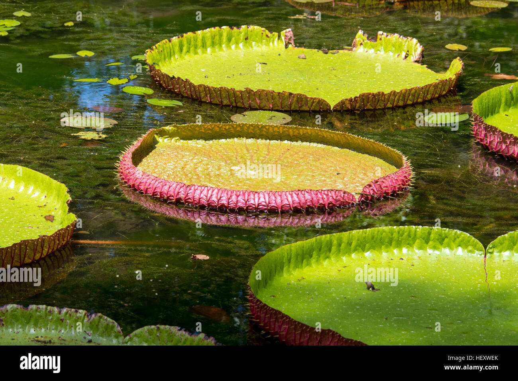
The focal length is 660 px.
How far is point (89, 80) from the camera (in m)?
6.656
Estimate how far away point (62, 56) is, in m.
7.367
